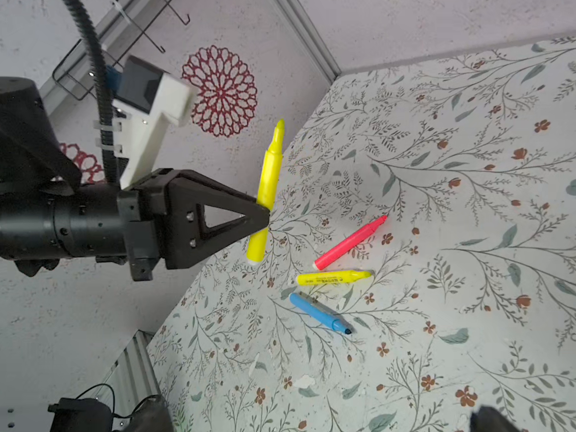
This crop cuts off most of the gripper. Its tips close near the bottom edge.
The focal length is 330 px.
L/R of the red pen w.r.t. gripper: right
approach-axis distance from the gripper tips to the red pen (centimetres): 34.3
